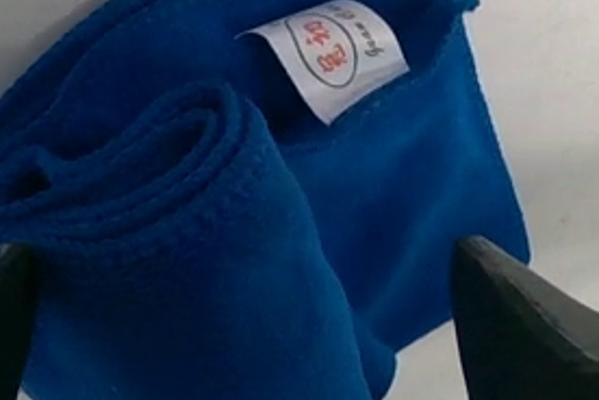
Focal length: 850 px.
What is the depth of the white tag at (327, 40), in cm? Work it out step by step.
Actual size: about 2.3 cm
Edges: (306, 10), (365, 96)
Size in the image = sqrt((365 - 306)^2 + (96 - 10)^2) = 104 px
Depth = focal length * actual size / size in the image = 850 * 2.3 / 104 = 18.8 cm
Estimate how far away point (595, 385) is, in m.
0.084
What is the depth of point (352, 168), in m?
0.204
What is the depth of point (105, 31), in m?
0.183
